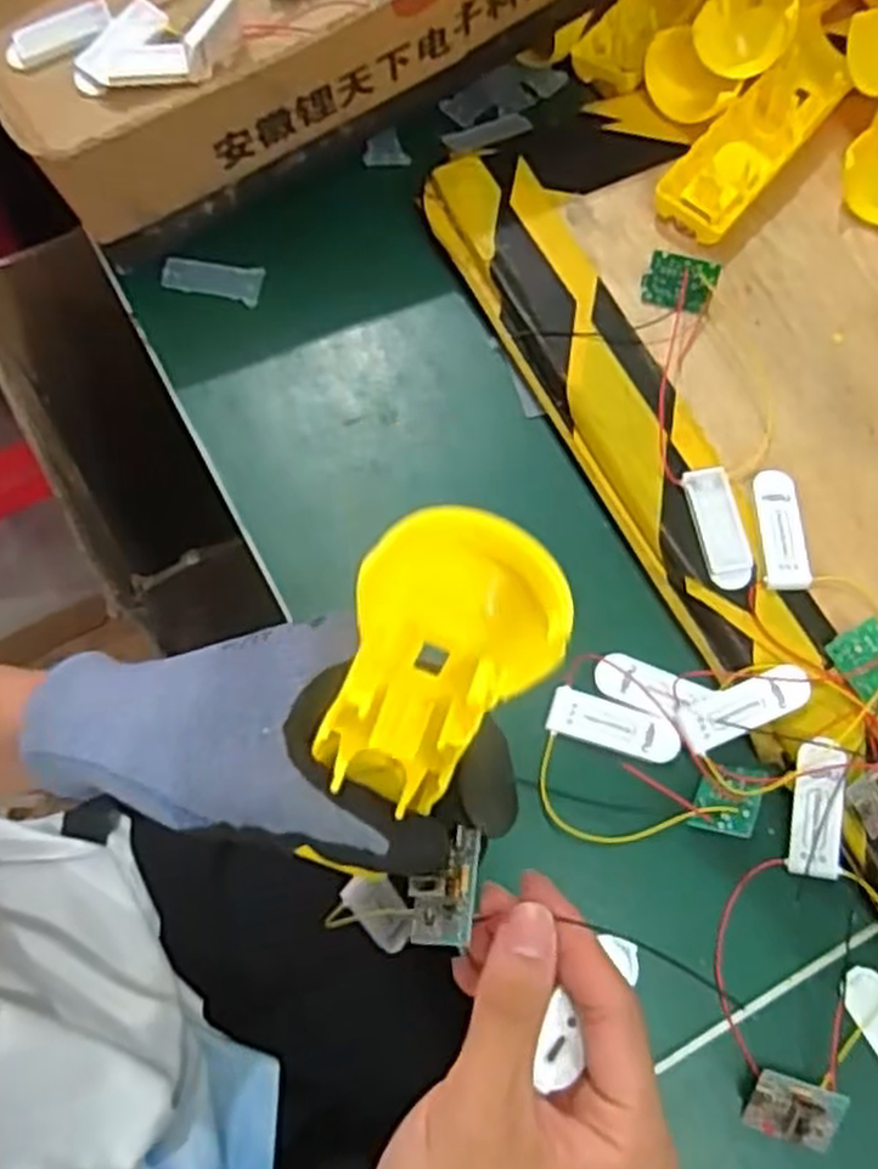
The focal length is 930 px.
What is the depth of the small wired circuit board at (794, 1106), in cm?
35.9
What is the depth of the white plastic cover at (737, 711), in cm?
40.1
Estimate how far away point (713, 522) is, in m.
0.424
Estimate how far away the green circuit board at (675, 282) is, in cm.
46.0
